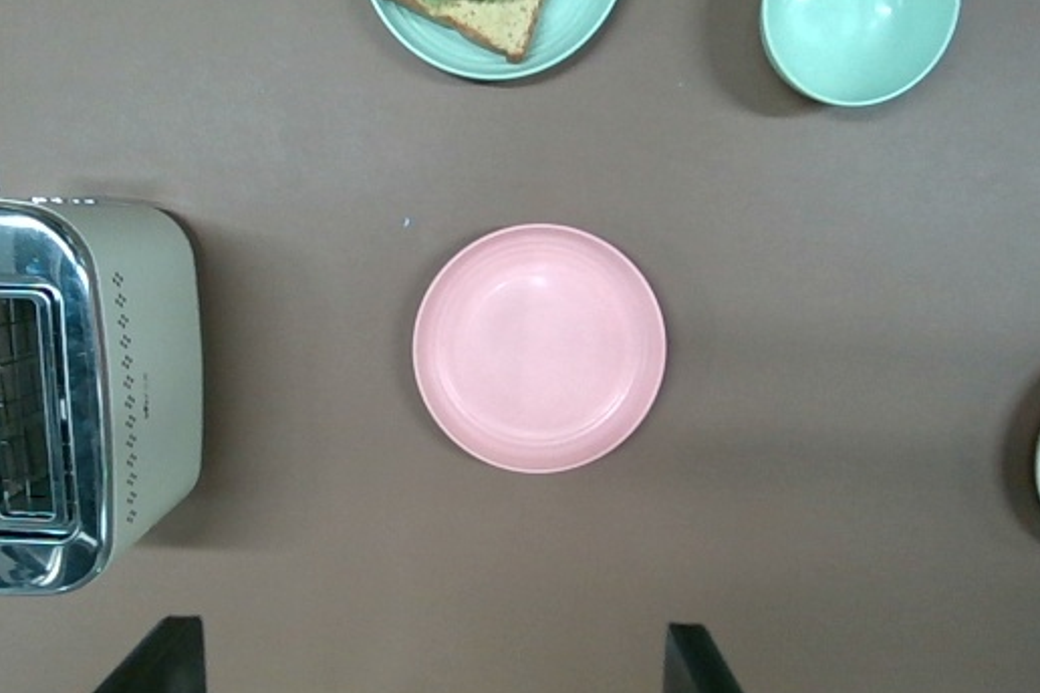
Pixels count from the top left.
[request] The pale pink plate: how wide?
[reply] Approximately 201mm
